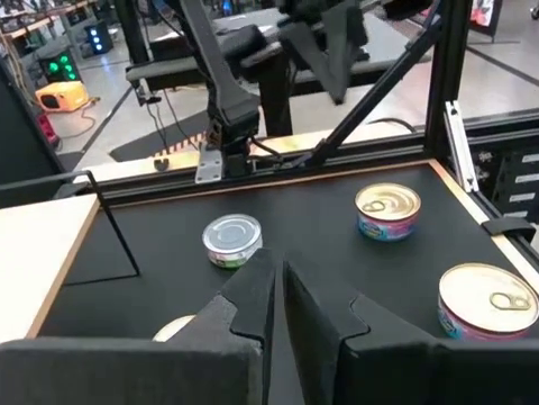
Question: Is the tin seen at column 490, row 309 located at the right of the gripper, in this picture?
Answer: yes

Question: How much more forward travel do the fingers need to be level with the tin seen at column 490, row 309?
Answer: 21 centimeters

